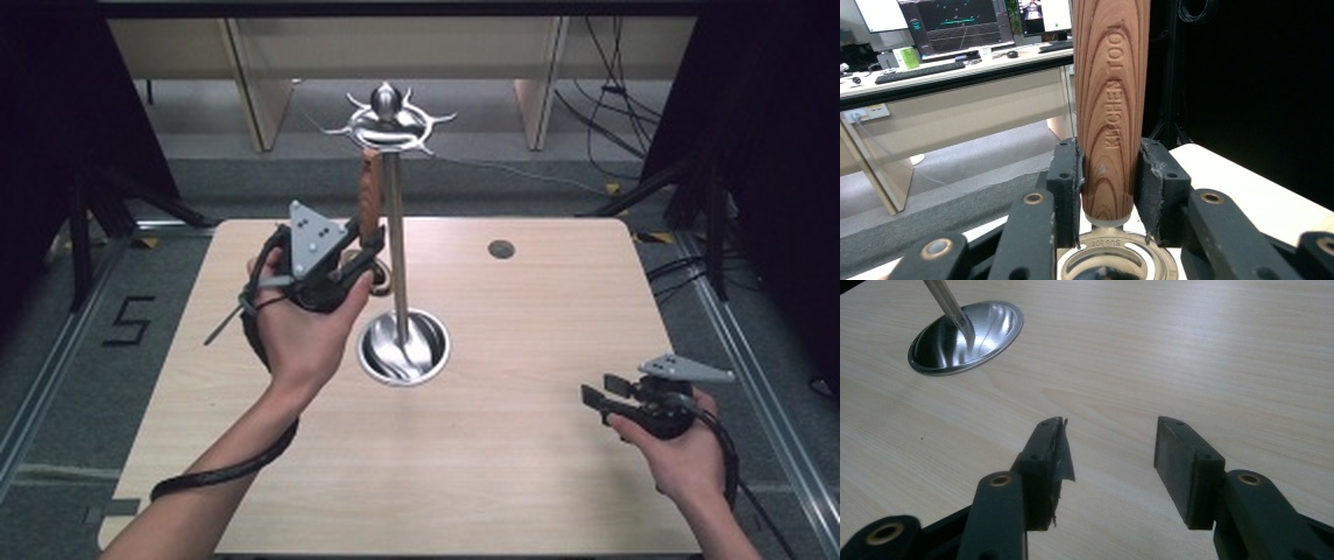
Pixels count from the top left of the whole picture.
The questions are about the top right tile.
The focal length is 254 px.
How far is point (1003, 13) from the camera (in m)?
1.965
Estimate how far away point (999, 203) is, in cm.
177.7
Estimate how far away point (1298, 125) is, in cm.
92.2
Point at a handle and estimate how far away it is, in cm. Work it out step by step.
Location: (1112, 105)
Opposite edges: (1077, 113), (1143, 113)
Size in pixels = 1143 - 1077 = 66 px
True size ~ 2.4 cm
Depth = focal length * true size / size in pixels = 254 * 2.4 / 66 = 9.2 cm
